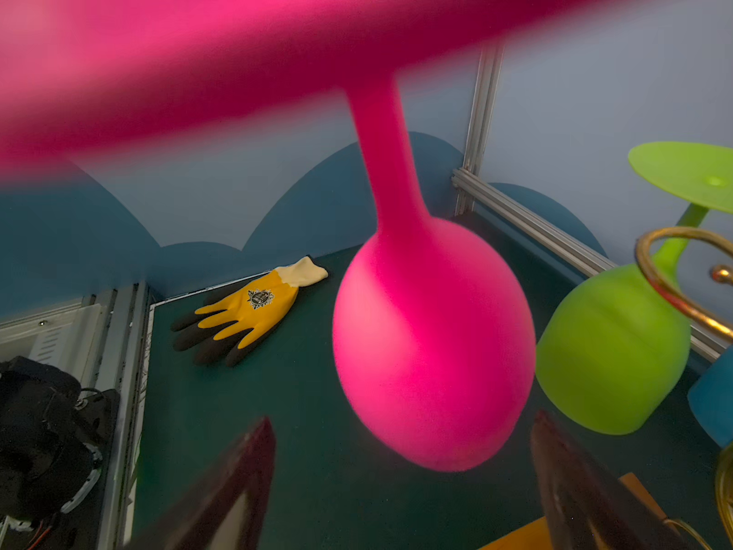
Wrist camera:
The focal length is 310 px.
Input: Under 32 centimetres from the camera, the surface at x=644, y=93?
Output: no
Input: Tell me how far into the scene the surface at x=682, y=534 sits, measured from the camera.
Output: I'd estimate 0.304 metres.
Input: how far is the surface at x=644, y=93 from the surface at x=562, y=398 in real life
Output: My estimate is 0.465 metres.
